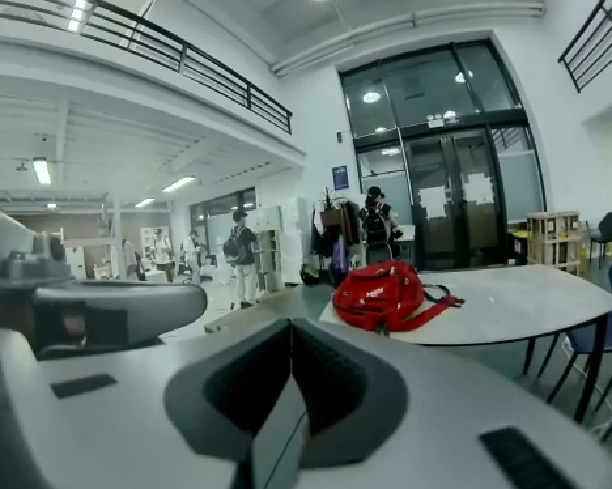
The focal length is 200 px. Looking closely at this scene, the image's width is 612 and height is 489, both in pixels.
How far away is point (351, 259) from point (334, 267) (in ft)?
1.08

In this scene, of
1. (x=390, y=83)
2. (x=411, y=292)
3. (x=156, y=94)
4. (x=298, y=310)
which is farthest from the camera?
(x=390, y=83)

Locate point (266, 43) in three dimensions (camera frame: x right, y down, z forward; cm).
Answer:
(-78.0, -422.4, 288.9)

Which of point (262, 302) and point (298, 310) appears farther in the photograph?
point (262, 302)

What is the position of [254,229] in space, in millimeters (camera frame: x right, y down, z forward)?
(-1095, -311, 4082)

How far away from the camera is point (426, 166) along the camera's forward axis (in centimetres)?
317.4

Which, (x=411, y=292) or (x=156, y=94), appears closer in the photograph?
(x=411, y=292)

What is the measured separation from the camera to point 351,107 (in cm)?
360.3

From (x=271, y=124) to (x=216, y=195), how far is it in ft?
10.36

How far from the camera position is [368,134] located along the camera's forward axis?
3530 mm

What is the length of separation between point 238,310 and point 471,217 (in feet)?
13.97

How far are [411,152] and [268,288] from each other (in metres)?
3.83

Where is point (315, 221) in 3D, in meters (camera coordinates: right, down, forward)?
(0.178, -0.405, 3.482)

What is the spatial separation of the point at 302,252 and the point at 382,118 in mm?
3119

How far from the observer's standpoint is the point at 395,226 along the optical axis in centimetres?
235.0

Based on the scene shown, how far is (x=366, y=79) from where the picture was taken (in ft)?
10.96

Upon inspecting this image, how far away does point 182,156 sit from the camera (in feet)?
9.35

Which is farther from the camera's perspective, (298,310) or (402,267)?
(298,310)

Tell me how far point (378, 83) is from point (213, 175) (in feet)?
14.40

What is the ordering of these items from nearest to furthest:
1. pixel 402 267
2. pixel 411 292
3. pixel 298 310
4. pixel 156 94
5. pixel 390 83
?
pixel 411 292
pixel 402 267
pixel 156 94
pixel 298 310
pixel 390 83

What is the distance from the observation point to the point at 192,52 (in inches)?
70.63

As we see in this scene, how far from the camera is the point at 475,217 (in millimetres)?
2915

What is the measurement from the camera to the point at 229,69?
226.9cm
